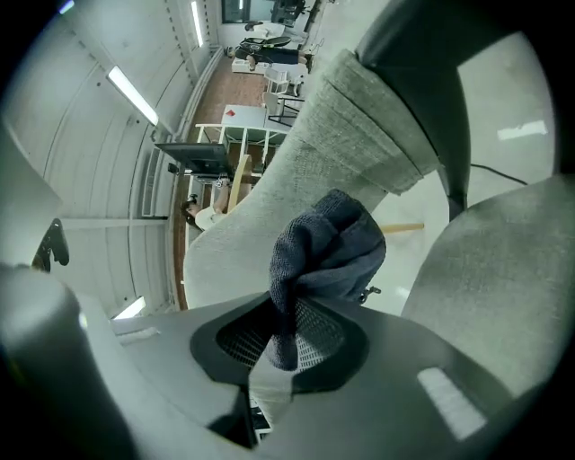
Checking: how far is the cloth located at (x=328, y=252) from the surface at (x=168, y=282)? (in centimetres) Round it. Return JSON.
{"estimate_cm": 377}
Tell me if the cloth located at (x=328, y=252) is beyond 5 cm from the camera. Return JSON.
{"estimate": true}
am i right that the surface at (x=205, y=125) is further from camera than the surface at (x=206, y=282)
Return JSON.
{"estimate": true}
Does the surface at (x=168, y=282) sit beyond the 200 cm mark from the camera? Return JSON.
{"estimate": true}
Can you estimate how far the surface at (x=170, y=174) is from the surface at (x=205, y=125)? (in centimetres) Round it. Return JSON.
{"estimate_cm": 120}
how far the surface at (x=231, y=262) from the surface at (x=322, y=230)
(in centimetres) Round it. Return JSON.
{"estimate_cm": 15}
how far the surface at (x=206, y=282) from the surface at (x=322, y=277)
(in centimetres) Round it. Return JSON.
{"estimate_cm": 20}
